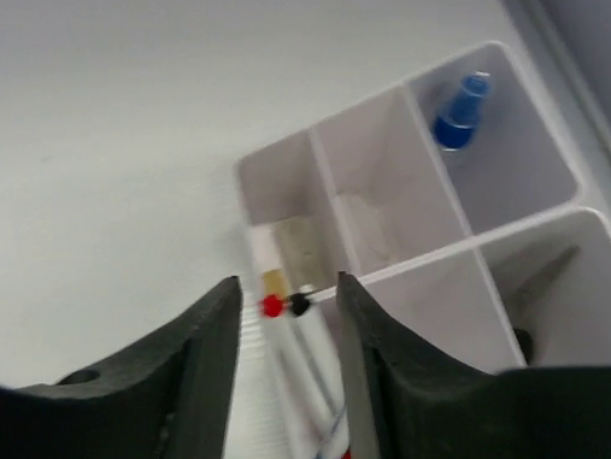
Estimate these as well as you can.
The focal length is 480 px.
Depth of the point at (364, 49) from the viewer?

40.6 centimeters

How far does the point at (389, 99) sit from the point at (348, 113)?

2.4 centimeters

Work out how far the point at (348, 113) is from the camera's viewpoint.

26.2 centimeters

